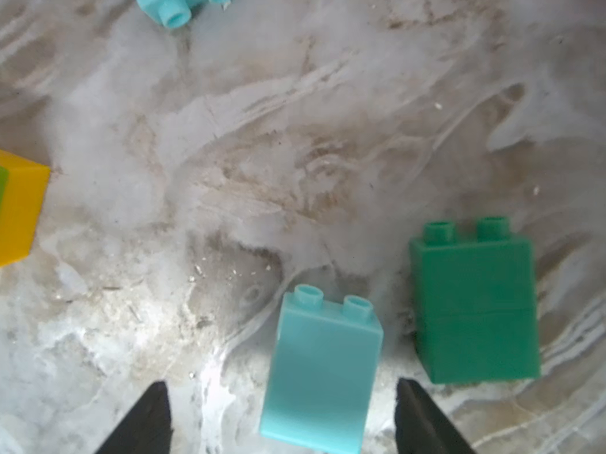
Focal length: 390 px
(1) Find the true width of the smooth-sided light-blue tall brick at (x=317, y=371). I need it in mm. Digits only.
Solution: 31
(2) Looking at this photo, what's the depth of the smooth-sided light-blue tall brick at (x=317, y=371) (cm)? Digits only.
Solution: 11.6
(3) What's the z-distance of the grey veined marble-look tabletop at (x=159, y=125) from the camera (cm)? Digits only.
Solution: 13.2
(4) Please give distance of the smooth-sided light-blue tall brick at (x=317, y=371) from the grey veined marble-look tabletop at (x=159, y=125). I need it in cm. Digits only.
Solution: 9.0
